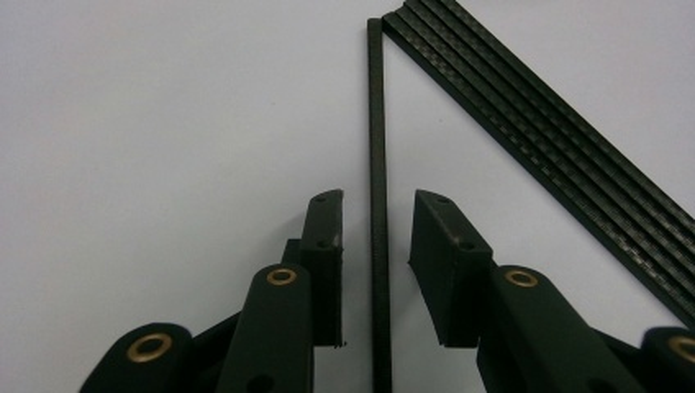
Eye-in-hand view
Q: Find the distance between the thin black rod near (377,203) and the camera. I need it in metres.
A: 0.121 m
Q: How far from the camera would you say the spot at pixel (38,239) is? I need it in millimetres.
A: 119 mm
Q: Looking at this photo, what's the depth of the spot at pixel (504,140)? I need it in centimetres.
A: 12.9 cm
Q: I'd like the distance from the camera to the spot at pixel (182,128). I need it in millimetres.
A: 134 mm
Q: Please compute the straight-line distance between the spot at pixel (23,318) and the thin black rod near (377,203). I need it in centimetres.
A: 11.7 cm
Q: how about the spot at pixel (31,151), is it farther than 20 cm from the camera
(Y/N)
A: N
